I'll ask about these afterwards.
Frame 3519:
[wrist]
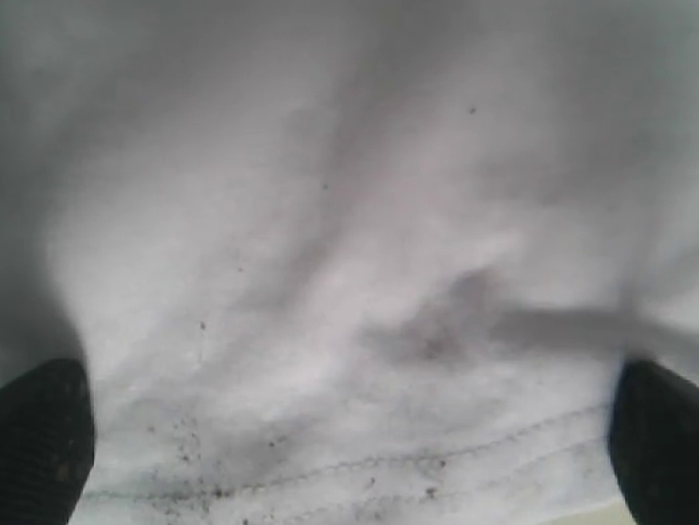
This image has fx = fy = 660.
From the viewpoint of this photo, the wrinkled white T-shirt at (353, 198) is 115 mm away.
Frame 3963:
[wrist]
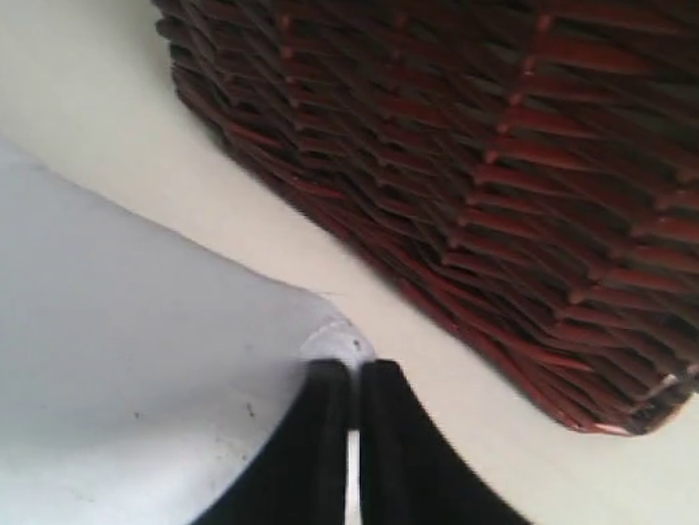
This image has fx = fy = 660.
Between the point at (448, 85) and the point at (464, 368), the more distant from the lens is the point at (464, 368).
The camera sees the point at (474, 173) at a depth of 205 mm.
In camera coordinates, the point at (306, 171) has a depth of 292 mm.
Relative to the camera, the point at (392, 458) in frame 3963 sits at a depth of 85 mm.
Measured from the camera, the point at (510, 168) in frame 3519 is 114 mm away.
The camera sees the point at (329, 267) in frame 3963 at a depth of 309 mm.
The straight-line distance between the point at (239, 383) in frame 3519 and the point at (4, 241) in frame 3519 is 46 mm.
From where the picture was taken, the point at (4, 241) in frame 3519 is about 109 mm away.
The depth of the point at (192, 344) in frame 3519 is 119 mm.
